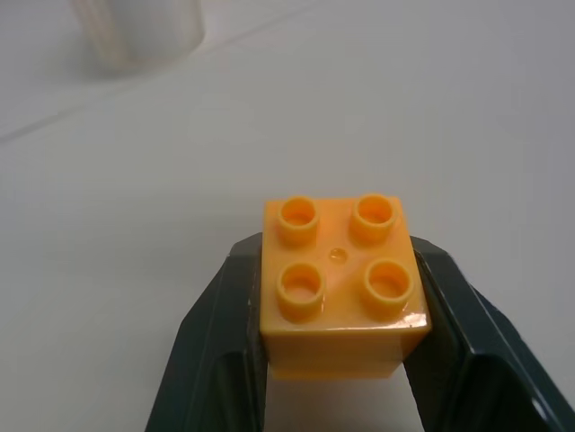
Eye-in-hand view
Input: Give the pixel coordinates of the orange block. If something is missing from the image, reply "None".
Output: (340, 283)
Input: For this image, determine the depth of the spot at (326, 346). Give it in centimeters. Roughly is fine. Tell me briefly.
Output: Roughly 7 cm.
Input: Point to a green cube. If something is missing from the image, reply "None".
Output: None
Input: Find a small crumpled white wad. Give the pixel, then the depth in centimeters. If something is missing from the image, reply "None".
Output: None
